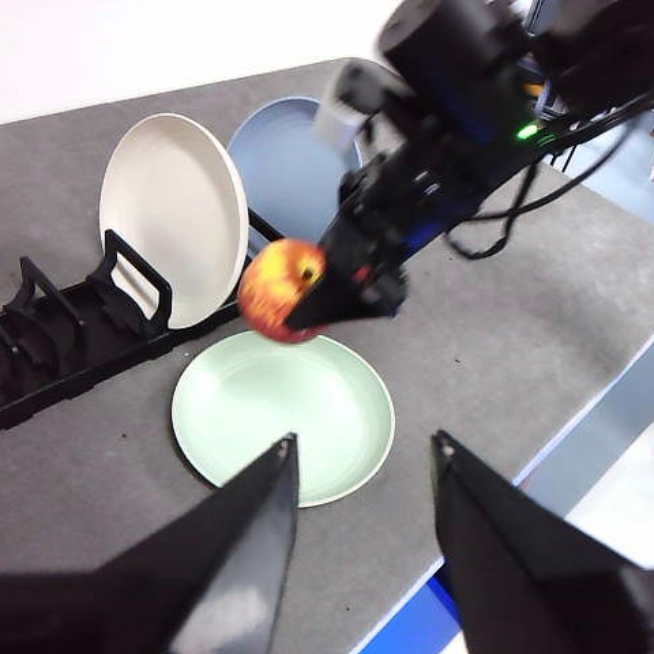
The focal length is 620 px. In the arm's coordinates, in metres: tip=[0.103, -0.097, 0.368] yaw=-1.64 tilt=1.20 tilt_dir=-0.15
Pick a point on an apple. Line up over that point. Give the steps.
Apple: pixel (281, 289)
Where the gripper would land: below the picture
Gap right in the picture ≈ -0.025 m
Gap up in the picture ≈ 0.262 m
Picture right, in the arm's axes = (cos(yaw), sin(yaw)) = (cos(-1.64), sin(-1.64)) = (-0.069, -0.998)
Picture up, in the arm's axes = (-sin(yaw), cos(yaw)) = (0.998, -0.069)
Move = gap right × picture right + gap up × picture up = -0.025 × (-0.069, -0.998) + 0.262 × (0.998, -0.069) = (0.263, 0.007) m
Goal = tip + move = (0.103, -0.097) + (0.263, 0.007) = (0.366, -0.090) m
Length of the move = √(0.263² + 0.007²) = 0.263 m
Lined up to begin with (within 0.02 m)? 0.263 ≥ 0.02, so no
